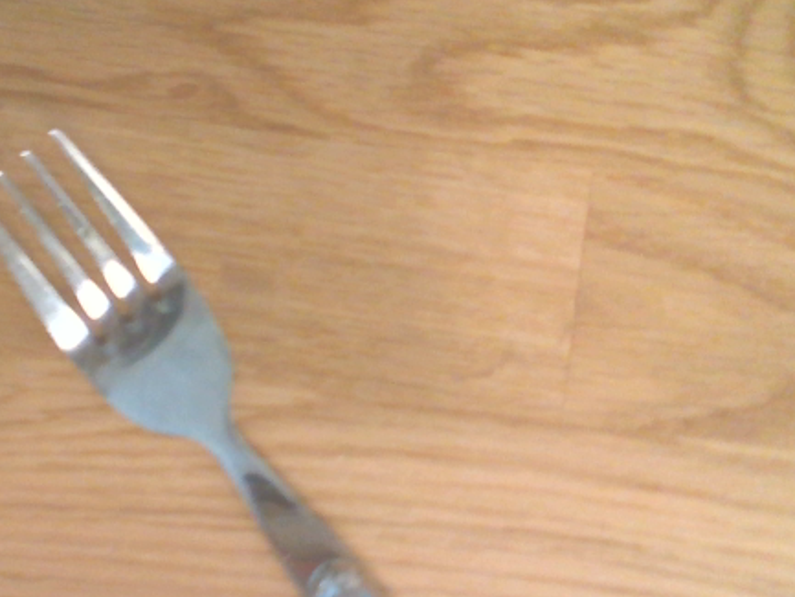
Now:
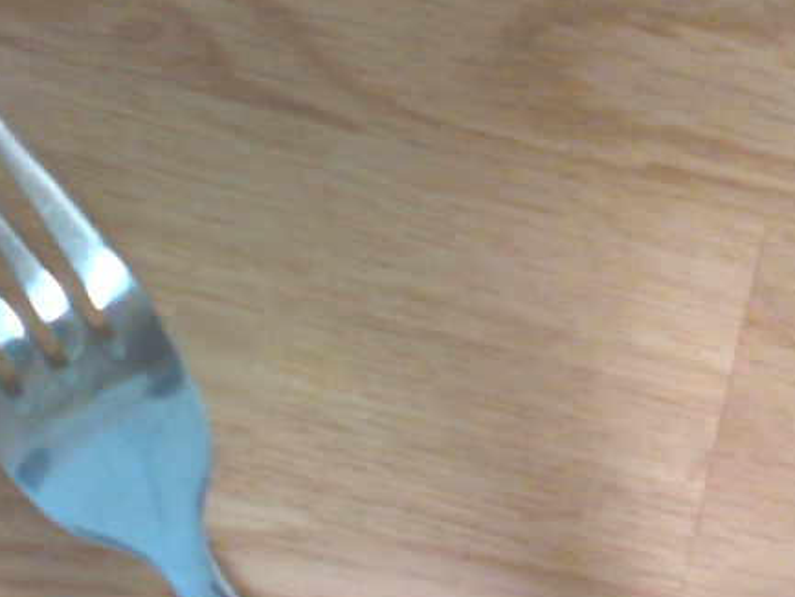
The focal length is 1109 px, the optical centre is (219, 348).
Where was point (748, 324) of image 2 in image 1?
[588, 236]
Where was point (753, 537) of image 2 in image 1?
[606, 376]
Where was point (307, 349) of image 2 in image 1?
[306, 283]
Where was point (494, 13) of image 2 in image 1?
[404, 55]
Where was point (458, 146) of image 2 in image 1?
[389, 142]
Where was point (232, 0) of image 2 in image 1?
[235, 64]
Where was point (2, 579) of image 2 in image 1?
[126, 450]
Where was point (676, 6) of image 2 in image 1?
[521, 38]
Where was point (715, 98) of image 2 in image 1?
[552, 95]
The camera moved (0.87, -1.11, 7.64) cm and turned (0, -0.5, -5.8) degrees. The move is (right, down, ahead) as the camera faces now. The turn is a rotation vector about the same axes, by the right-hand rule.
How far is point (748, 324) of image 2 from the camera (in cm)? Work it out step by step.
Same point in image 1: (588, 236)
Lens distortion: small
With the camera's turn undone = (588, 236) rotated by (0, 0.5, 5.8) degrees = (608, 274)
Shift in x = 608 − 748 = -140 px
Pixels from centre = 608 − 219 = 389 px
Depth = (focal length × move right − pixels from centre × move ahead) / shift = (1109 × 0.87 − 389 × 7.64) / (-140) = (964.83 − 2971.96) / (-140) = -2007.13 / (-140) = 14.3 cm
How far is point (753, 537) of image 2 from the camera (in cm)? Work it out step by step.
Same point in image 1: (606, 376)
Lens distortion: small
With the camera's turn undone = (606, 376) rotated by (0, 0.5, 5.8) degrees = (612, 416)
Shift in x = 612 − 753 = -141 px
Pixels from centre = 612 − 219 = 393 px
Depth = (focal length × move right − pixels from centre × move ahead) / shift = (1109 × 0.87 − 393 × 7.64) / (-141) = (964.83 − 3002.52) / (-141) = -2037.69 / (-141) = 14.5 cm
